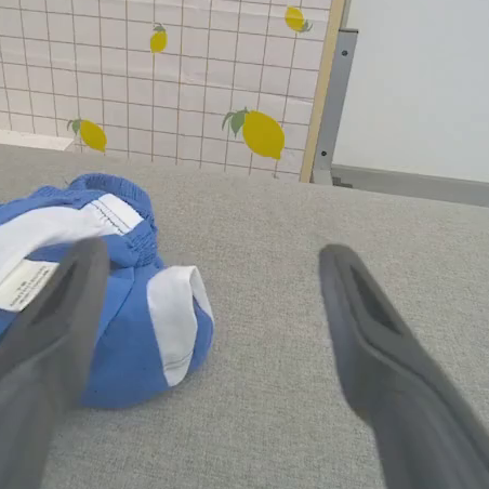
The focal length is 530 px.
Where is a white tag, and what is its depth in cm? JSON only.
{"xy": [8, 291], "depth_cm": 22.4}
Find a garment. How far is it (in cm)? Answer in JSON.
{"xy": [61, 217], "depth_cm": 26.2}
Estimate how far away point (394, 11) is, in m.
1.03
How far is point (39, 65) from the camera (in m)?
1.01
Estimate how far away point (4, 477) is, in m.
0.07
